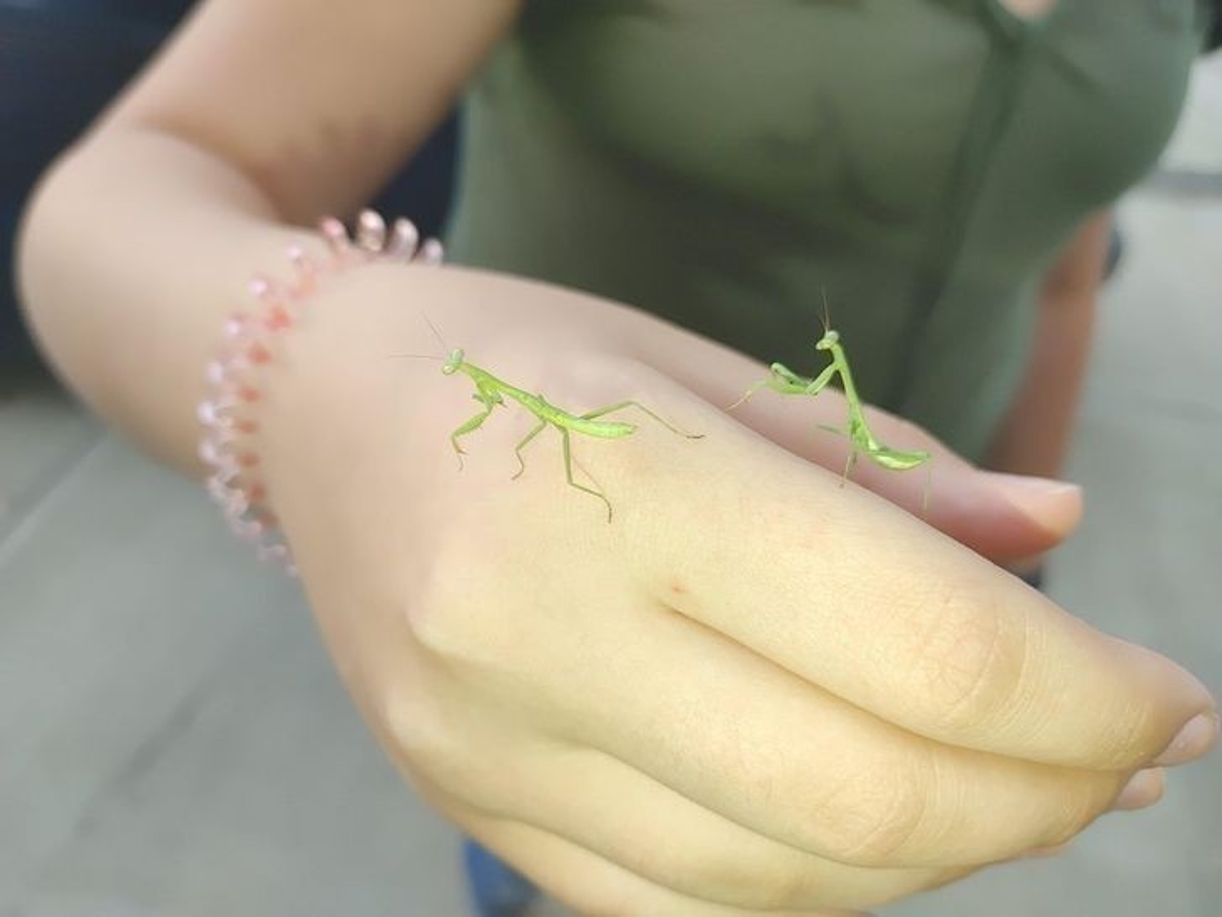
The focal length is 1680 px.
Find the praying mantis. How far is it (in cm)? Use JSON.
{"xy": [544, 417], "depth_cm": 26.0}
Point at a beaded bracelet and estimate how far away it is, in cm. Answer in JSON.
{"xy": [257, 358], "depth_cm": 29.9}
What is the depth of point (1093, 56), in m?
0.378
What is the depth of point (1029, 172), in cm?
39.0
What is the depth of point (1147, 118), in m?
0.395
